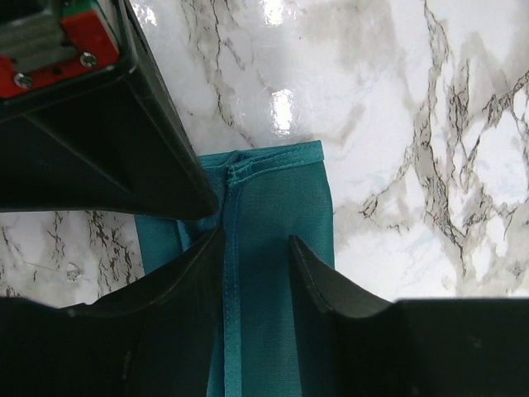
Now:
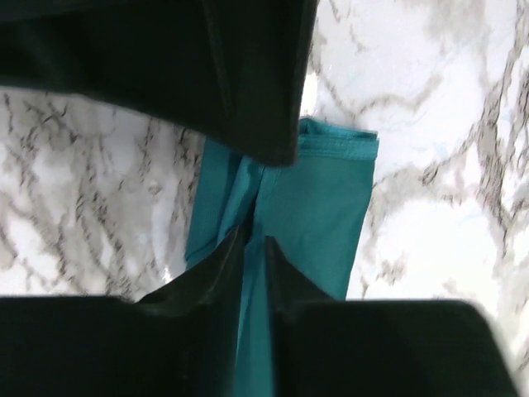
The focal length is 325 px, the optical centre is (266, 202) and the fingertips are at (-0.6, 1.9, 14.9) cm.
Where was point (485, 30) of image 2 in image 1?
[400, 53]
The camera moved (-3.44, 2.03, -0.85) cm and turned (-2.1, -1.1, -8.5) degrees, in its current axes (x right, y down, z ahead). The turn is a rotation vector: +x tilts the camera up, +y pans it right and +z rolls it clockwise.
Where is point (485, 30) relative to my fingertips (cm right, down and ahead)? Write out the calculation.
Same point in image 1: (400, 53)
Lens distortion: small
Without the rotation = (400, 53) rotated by (2.1, 1.1, 8.5) degrees = (432, 60)
Parallax in x = 432 - 485 = -53 px
Pixels from centre = 432 - 266 = 166 px
Depth = (focal length * move right - pixels from centre * move ahead) / parallax = (325 * (-3.44) - 166 * (-0.85)) / (-53) = (-1118 - (-141.1)) / (-53) = -976.9 / (-53) = 18.4 cm
Right of the camera ~ 12.5 cm
Down from the camera ~ -9.8 cm
Offset = (right, down, depth) - fingertips = (12.5, -9.8, 18.4) - (-0.6, 1.9, 14.9) = (13.1, -11.7, 3.5) cm
Between the fingers? no
